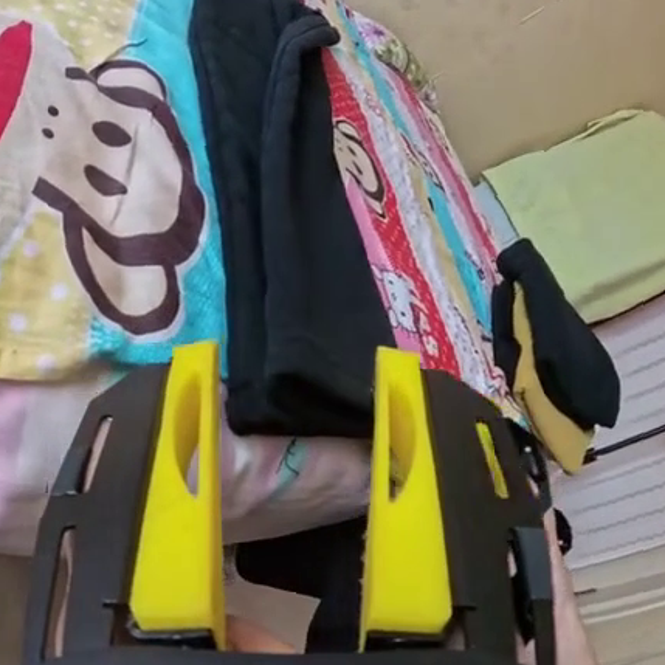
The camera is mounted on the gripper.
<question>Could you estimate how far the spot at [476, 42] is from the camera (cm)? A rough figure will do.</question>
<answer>176 cm</answer>
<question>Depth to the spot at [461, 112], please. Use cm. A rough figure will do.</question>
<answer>212 cm</answer>
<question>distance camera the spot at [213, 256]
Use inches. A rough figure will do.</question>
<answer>10 in</answer>
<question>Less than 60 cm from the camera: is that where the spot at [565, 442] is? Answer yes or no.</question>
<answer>no</answer>
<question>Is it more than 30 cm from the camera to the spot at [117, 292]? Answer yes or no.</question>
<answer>no</answer>
